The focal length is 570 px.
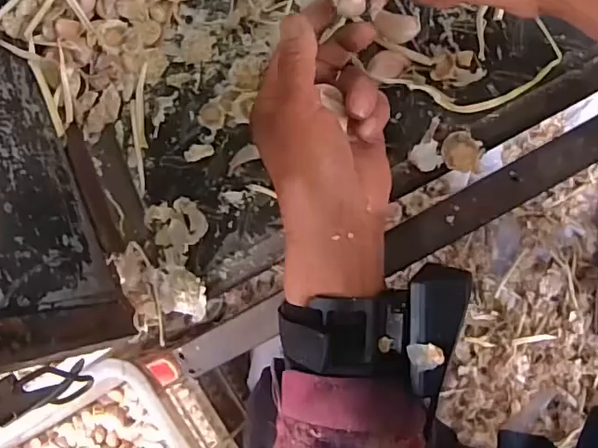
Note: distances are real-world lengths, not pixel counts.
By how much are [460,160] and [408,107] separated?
0.047 m

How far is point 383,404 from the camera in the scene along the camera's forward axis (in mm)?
286

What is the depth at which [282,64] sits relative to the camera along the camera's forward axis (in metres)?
0.288

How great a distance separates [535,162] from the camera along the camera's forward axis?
1.027 ft

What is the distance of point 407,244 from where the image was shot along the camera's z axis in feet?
1.090

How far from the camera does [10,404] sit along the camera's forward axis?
238 mm

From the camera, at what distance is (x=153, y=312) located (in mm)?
378

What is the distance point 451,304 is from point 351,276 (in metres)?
0.055

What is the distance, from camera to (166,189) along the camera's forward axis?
386 mm

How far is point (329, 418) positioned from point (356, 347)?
0.040 metres

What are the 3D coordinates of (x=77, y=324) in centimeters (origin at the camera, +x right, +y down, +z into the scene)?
(-12.9, 5.7, 31.0)

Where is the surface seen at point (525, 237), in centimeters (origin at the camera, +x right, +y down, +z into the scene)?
(30.6, 1.7, 73.1)

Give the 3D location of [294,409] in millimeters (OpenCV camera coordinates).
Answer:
(-3, 98, 289)

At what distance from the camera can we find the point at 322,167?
275 millimetres

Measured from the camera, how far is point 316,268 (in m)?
0.283
